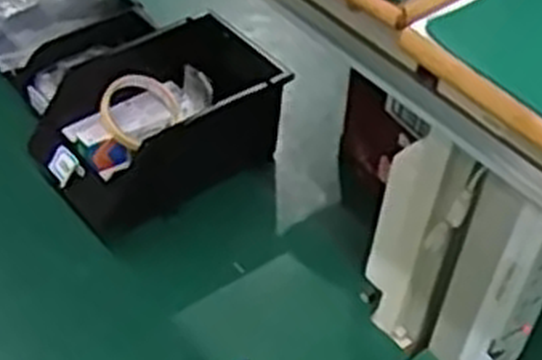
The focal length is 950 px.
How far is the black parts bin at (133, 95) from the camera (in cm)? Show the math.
Endpoints: (46, 178), (276, 62)
Actual size ≈ 28.3 cm
Size in the image = sqrt((276 - 46)^2 + (178 - 62)^2) = 258 px
Depth = focal length * actual size / size in the image = 950 * 28.3 / 258 = 104.2 cm
